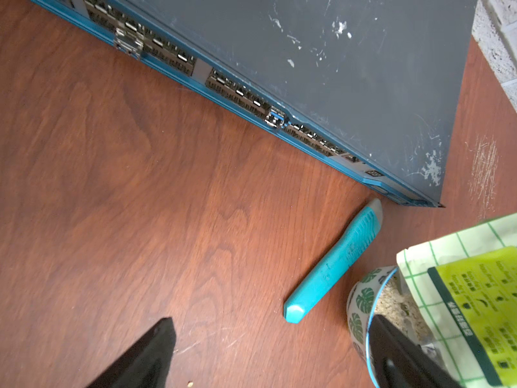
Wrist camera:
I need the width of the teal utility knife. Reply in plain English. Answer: 2.8 centimetres, roughly.
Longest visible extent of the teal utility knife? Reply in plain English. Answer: around 15.6 centimetres
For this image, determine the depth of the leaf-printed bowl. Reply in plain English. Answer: It's roughly 21.0 centimetres from the lens.
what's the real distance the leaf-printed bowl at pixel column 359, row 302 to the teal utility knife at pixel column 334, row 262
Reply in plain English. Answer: Best guess: 4.2 centimetres.
